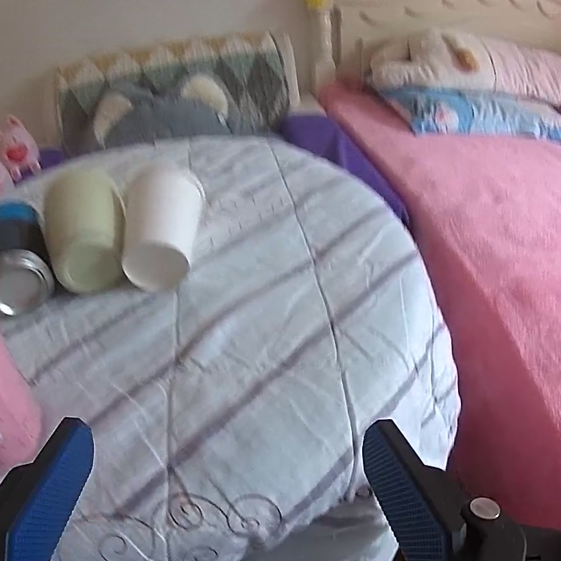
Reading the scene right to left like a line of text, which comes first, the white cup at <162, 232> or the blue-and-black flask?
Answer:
the white cup
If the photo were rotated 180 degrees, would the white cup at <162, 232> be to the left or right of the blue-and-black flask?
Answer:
left
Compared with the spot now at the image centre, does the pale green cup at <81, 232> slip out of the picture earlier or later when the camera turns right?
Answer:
earlier
